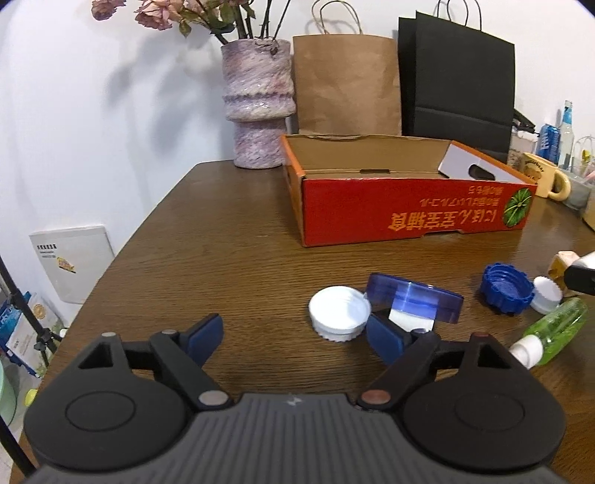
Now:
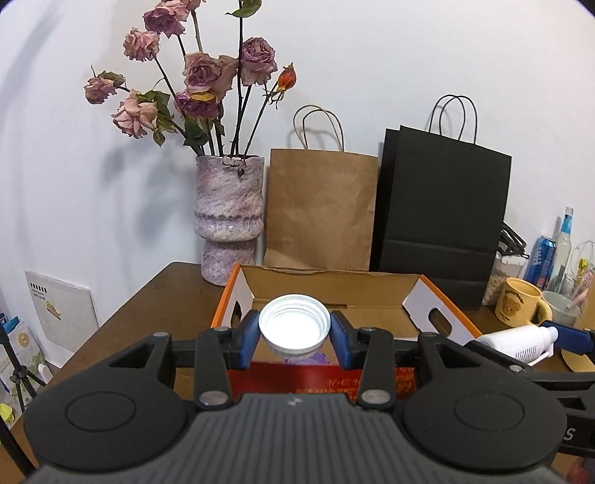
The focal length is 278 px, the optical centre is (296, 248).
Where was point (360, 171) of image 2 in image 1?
[382, 51]
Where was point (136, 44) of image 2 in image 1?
out of view
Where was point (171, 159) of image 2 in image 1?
[185, 63]
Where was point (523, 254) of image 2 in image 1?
[534, 132]
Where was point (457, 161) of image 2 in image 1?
[469, 43]
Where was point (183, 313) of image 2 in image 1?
[232, 192]
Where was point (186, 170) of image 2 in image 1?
[204, 71]
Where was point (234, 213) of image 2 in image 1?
[270, 90]
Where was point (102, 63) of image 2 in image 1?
out of view
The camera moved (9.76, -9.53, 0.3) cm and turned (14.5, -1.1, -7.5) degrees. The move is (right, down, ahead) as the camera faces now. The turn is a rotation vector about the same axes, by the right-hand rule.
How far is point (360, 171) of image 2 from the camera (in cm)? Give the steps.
Match in image 1: (382, 51)
Lens distortion: too large to triangulate
Estimated depth ≈ 48.4 cm
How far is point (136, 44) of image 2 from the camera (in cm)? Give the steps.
Match in image 1: out of view, so can't triangulate
Estimated depth ≈ 31.0 cm
